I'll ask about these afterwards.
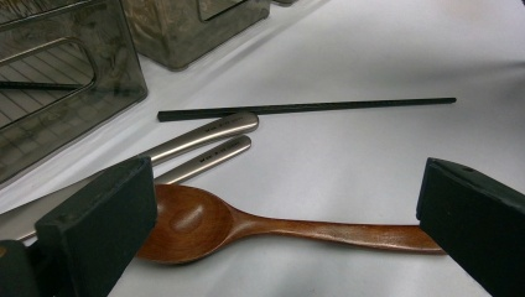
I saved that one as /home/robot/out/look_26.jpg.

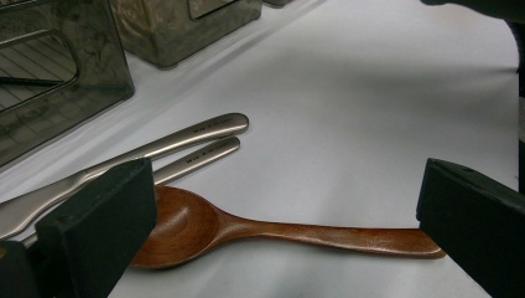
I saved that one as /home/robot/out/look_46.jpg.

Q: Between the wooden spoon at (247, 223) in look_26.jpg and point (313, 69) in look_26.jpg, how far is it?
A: ~0.170 m
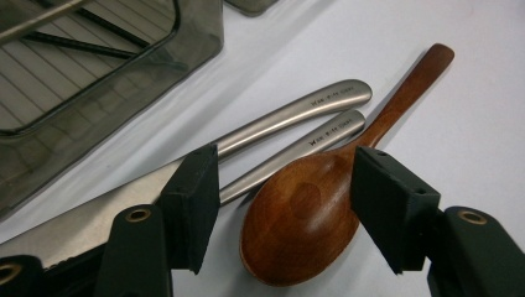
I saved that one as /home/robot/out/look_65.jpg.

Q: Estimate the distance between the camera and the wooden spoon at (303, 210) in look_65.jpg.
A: ~0.093 m
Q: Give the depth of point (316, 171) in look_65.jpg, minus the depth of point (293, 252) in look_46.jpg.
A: -0.039 m
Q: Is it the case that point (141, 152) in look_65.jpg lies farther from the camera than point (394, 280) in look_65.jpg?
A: yes
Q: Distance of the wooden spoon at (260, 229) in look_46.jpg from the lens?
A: ~0.135 m
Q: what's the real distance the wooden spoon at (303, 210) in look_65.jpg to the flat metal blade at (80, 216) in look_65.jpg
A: ~0.095 m
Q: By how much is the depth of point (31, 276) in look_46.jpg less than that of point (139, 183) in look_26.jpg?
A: 0.028 m
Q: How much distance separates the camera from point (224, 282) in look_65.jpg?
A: ~0.110 m
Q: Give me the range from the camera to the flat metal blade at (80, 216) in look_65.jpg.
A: ~0.115 m
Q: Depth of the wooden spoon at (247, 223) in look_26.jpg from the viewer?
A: ~0.138 m
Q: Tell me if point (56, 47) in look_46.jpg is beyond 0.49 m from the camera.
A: no
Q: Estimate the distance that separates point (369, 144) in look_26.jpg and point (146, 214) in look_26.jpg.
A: ~0.161 m
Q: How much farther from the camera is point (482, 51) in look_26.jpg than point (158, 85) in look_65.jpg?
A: 0.149 m
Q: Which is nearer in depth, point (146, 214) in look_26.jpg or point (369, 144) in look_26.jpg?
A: point (146, 214) in look_26.jpg
